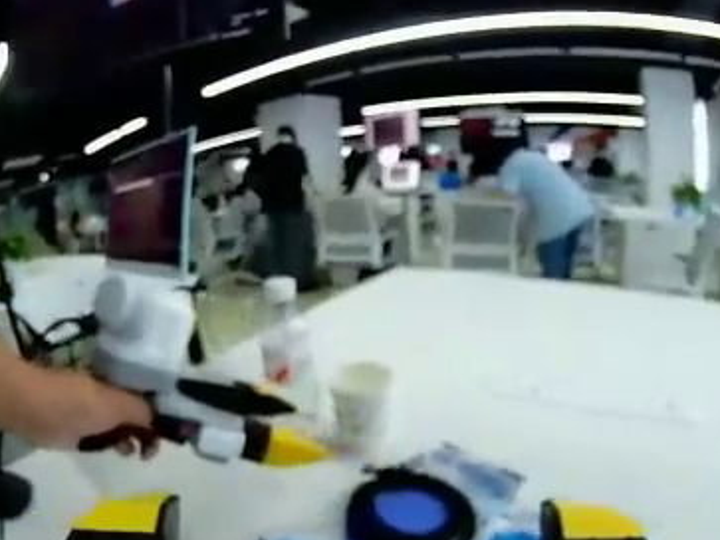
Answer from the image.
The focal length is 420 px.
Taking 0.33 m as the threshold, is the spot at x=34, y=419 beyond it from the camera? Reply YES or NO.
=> NO
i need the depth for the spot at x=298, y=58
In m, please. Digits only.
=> 4.40
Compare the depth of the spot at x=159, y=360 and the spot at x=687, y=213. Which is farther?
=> spot at x=687, y=213
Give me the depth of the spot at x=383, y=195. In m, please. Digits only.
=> 3.20
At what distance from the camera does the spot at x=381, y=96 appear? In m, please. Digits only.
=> 5.60
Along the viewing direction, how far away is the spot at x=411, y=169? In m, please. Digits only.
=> 3.66
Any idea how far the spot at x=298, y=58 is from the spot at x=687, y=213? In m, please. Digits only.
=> 4.23
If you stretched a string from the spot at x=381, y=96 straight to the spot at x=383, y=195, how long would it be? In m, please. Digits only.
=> 3.06
